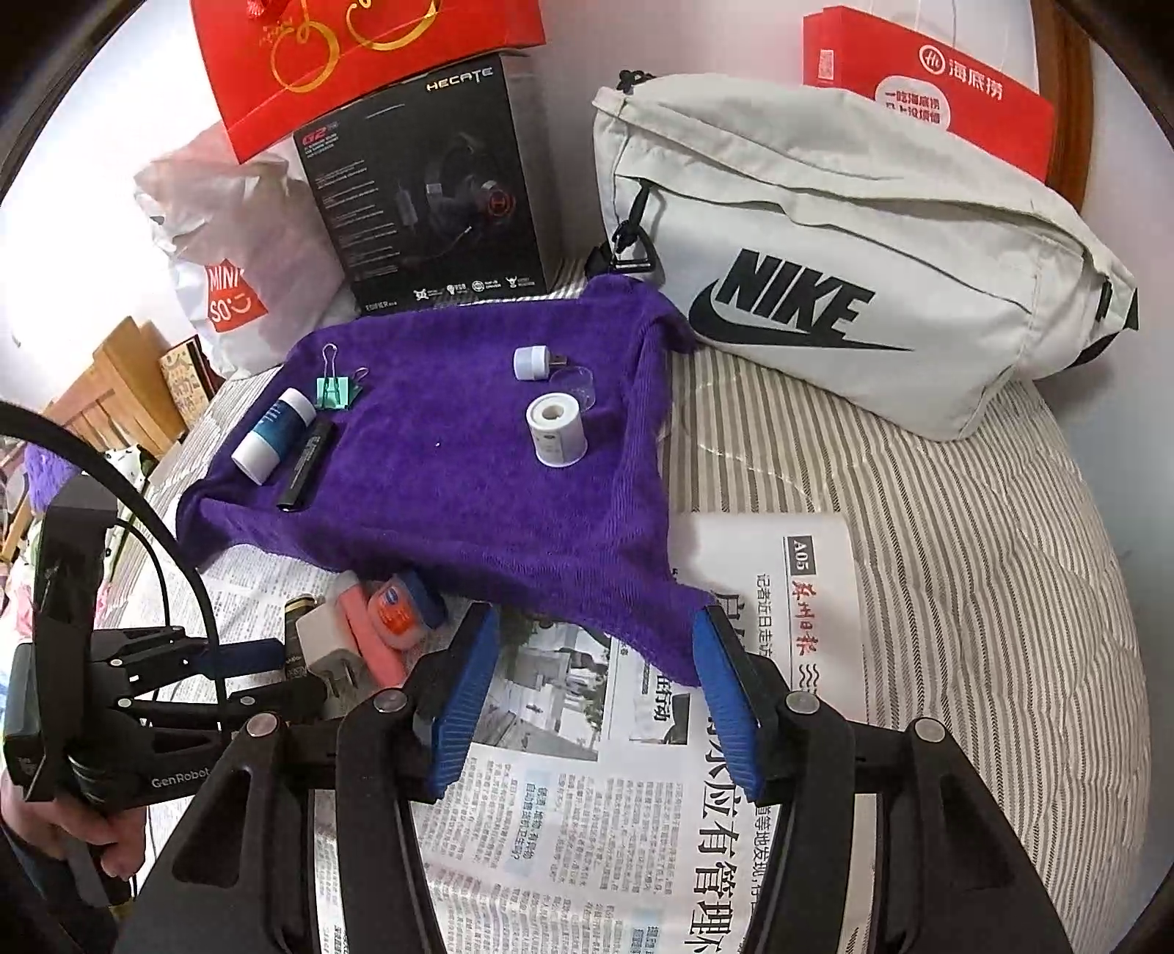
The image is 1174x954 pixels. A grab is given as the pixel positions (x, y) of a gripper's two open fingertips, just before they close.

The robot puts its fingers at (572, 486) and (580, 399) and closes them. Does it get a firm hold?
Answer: Yes

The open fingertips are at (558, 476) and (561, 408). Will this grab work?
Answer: Yes

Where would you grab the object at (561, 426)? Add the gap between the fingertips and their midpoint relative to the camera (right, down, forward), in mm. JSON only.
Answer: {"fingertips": [[517, 451], [602, 429]], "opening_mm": 50, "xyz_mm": [-21, -33, 254]}

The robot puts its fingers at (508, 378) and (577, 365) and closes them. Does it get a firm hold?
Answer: Yes

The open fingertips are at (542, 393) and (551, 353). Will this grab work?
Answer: Yes

